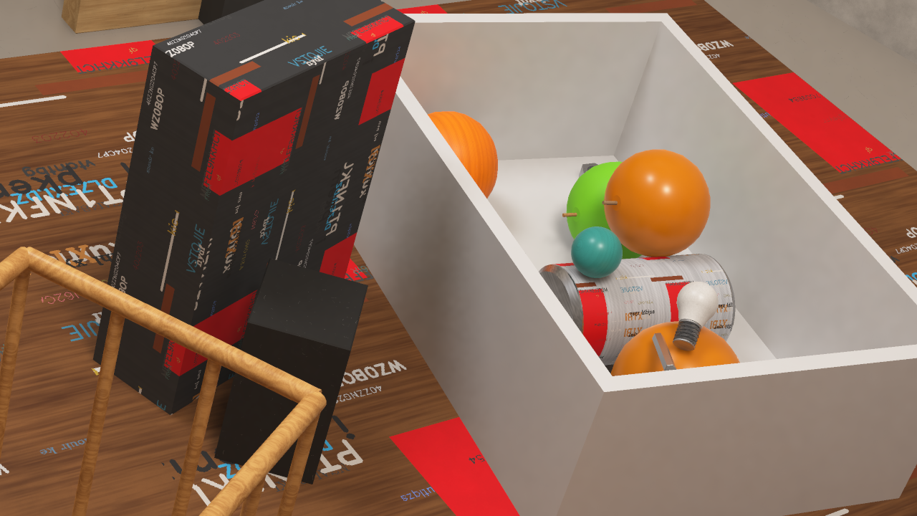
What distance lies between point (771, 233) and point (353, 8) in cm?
35.9

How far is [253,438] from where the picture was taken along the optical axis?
109.2cm

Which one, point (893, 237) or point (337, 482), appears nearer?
point (337, 482)

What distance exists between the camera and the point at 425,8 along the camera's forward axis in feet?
5.233

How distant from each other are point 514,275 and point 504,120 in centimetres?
30.8

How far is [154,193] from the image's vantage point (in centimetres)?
106.3

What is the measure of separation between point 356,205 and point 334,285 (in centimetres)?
9.9

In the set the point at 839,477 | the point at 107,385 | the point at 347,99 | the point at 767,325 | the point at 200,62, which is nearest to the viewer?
the point at 107,385

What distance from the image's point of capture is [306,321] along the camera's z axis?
1060 mm

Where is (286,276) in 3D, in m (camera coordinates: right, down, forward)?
(-0.095, 0.010, 1.088)

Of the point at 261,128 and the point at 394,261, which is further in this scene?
the point at 394,261

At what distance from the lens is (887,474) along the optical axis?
1.210m

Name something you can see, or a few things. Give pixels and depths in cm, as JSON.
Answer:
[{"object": "ball", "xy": [596, 252], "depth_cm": 119.8}]

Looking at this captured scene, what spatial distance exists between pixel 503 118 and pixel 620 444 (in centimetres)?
38.9

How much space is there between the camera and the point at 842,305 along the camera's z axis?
1.253 meters

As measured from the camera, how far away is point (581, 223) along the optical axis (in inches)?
52.30

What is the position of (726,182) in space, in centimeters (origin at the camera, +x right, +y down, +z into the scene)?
(18.4, -5.2, 135.5)

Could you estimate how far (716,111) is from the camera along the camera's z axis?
1.360m
